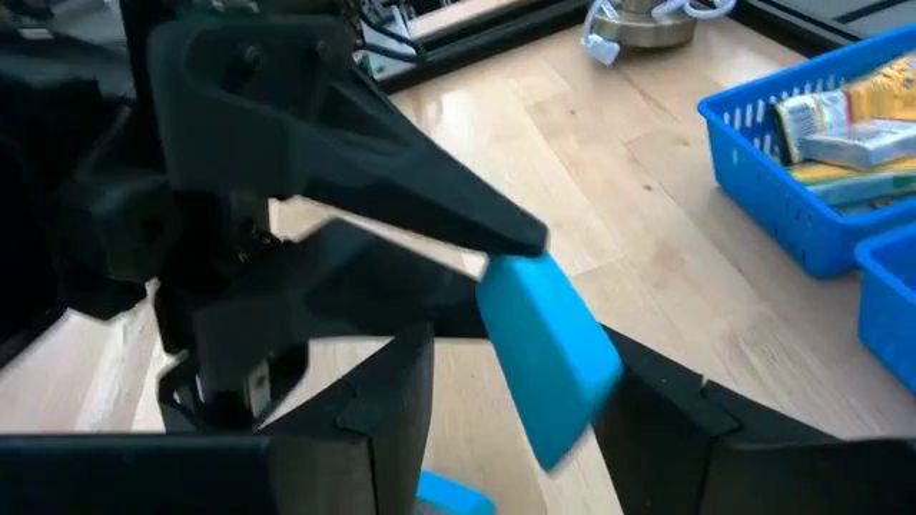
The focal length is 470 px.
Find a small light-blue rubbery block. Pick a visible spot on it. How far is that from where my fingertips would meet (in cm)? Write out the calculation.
Where the fingertips would meet: pixel (505, 340), depth ≈ 10.9 cm
Small light-blue rubbery block: pixel (561, 365), depth ≈ 7.3 cm
Forward = object depth - fingertip depth = 7.3 - 10.9 = -3.6 cm
Right of the fingertips ≈ 0.5 cm
Down from the fingertips ≈ -0.2 cm
Total distance = √(forward² + right² + down²) = √((-3.6)² + 0.5² + (-0.2)²) = 3.6 cm
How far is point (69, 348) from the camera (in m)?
0.357
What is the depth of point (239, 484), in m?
0.036
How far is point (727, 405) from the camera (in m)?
0.065
